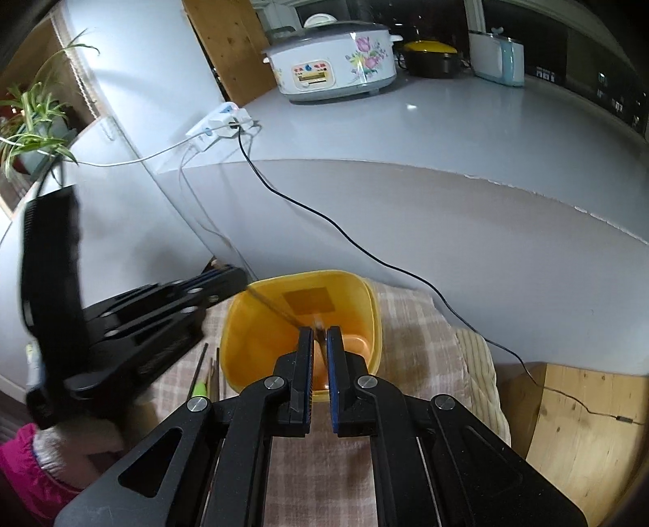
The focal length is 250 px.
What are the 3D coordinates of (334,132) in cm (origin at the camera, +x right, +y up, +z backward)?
(2.0, 18.7, -30.7)

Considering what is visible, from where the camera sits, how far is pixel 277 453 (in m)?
0.253

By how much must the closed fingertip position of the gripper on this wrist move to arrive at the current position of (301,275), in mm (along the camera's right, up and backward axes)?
(-19, 30, -111)

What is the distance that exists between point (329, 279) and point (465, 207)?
163mm

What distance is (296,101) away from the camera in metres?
0.465

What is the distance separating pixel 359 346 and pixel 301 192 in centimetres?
21.6

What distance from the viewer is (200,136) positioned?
1.280 ft

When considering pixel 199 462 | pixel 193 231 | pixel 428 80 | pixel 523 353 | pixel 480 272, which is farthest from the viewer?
pixel 193 231

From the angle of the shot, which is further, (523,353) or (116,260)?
(116,260)

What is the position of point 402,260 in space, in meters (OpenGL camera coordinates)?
(0.118, 0.012, -0.342)

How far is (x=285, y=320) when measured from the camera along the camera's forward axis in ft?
0.942

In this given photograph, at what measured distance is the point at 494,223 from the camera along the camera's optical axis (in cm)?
22.0

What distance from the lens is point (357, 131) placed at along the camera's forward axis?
0.294m

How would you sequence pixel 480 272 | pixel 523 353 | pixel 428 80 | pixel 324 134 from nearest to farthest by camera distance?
pixel 480 272, pixel 324 134, pixel 523 353, pixel 428 80

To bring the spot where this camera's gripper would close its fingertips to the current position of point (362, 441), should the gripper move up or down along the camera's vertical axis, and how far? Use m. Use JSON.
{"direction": "down", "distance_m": 0.167}

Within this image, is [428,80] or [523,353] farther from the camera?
[428,80]

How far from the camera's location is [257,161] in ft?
1.025

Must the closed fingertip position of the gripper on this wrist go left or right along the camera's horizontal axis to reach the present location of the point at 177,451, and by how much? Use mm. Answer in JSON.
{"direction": "left", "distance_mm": 38}

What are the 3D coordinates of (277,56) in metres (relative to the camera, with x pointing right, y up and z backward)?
(-0.079, 0.398, -0.337)

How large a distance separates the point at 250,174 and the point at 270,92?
1.644 feet

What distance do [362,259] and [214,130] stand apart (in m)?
0.372

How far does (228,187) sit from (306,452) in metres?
0.417

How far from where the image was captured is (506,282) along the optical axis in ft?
0.888

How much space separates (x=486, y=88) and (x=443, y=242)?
1.474 ft

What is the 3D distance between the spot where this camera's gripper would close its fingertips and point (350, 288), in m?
0.110

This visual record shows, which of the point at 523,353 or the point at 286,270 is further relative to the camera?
the point at 286,270

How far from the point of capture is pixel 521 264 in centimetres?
23.7
